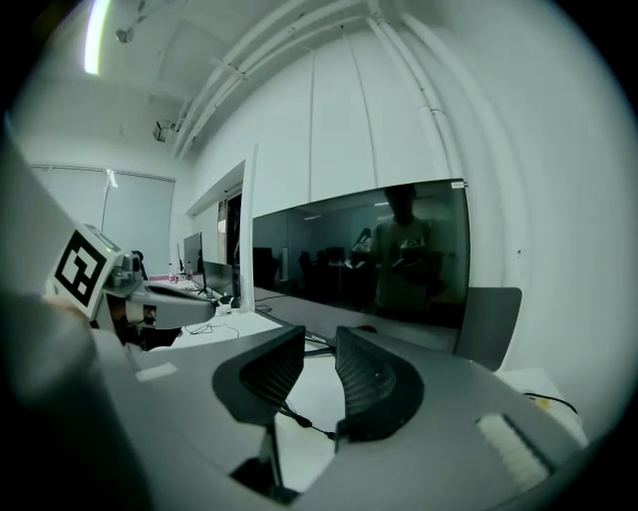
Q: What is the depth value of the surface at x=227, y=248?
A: 60.2 in, roughly.
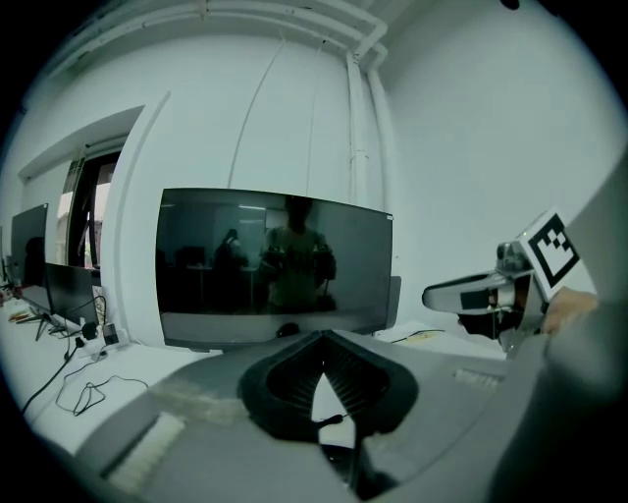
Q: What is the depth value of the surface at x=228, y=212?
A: 10.9 in, roughly.
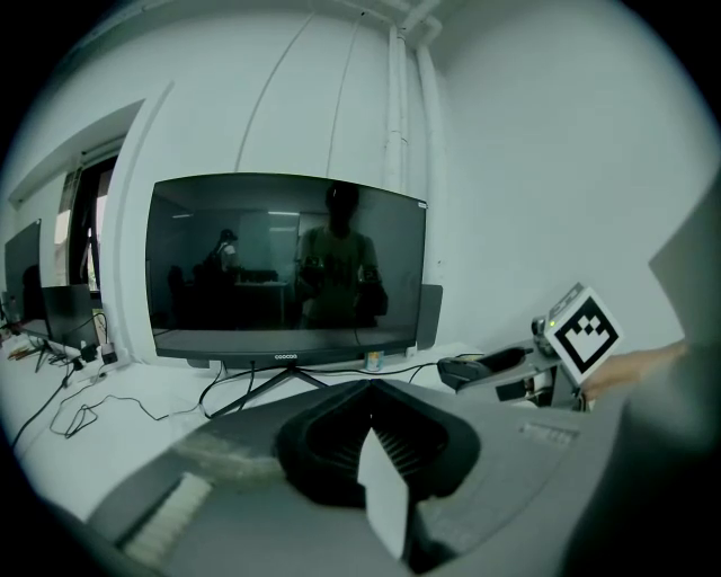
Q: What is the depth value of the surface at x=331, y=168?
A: 19.5 in, roughly.
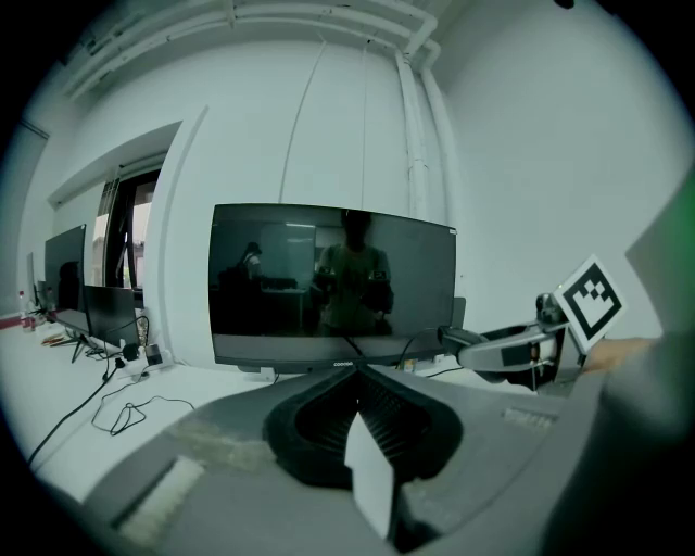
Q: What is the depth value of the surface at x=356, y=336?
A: 14.1 in, roughly.
